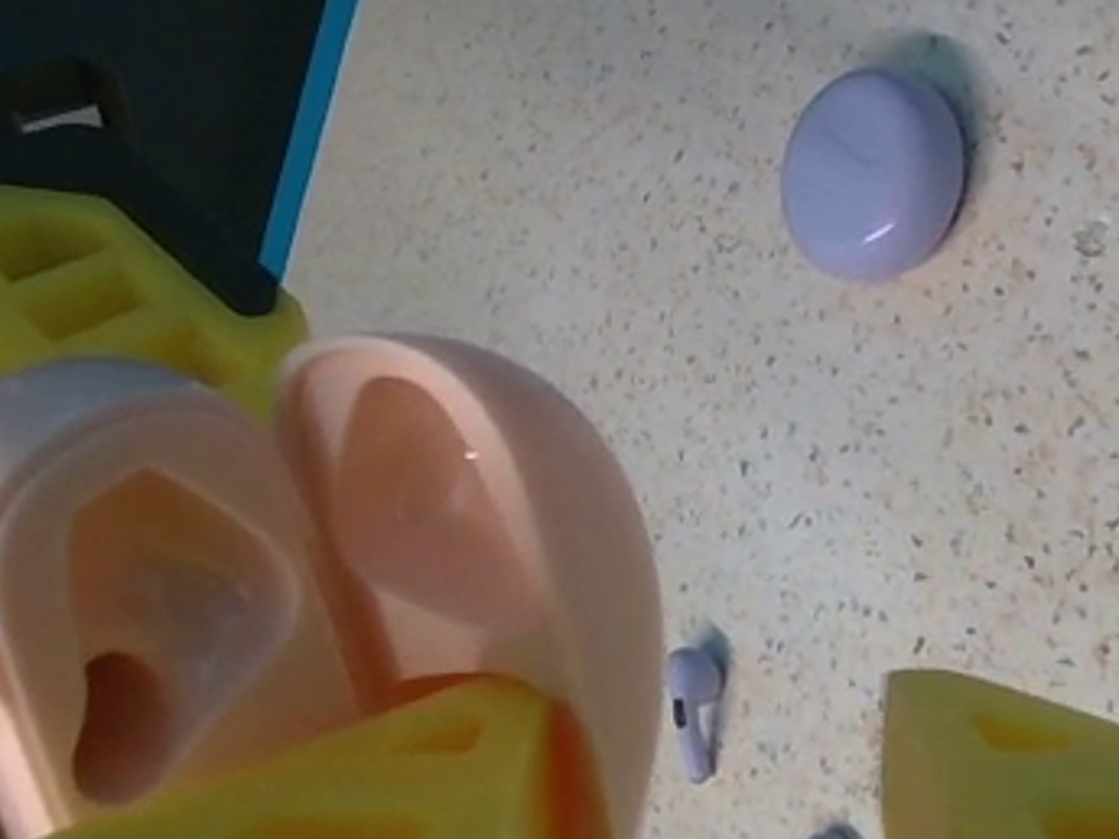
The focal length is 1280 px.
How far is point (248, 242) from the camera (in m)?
0.719
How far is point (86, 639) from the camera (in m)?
0.077
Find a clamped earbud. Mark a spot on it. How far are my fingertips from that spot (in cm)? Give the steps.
Where the fingertips would meet: pixel (726, 729), depth: about 9.3 cm
Clamped earbud: pixel (691, 668), depth: about 32.5 cm
Ahead = object depth - fingertip depth = 32.5 - 9.3 = 23.2 cm
Right of the fingertips: about -0.5 cm
Down from the fingertips: about 7.0 cm
Total distance = sqrt(ahead^2 + right^2 + down^2) = sqrt(23.2^2 + (-0.5)^2 + 7.0^2) = 24.2 cm
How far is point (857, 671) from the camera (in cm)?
28.9
